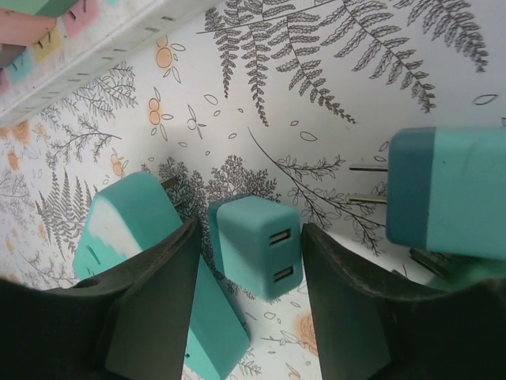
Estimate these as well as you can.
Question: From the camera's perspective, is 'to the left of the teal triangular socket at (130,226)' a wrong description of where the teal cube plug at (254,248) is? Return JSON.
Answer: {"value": "yes"}

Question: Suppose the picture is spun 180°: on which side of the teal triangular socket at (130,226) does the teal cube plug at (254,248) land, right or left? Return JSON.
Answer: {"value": "left"}

